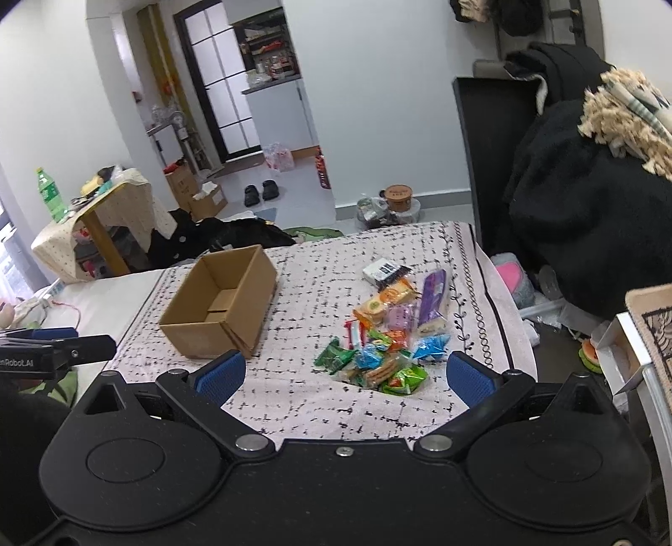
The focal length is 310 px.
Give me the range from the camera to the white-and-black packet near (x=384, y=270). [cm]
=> Roughly 53.0 cm.
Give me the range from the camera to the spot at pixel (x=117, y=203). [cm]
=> Roughly 120.9 cm.
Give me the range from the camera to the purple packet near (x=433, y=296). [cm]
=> Roughly 46.4 cm.
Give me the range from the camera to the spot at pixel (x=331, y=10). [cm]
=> Roughly 99.9 cm.
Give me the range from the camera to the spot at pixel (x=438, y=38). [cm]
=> Roughly 103.7 cm.
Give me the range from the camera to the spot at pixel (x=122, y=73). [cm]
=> Roughly 127.4 cm.
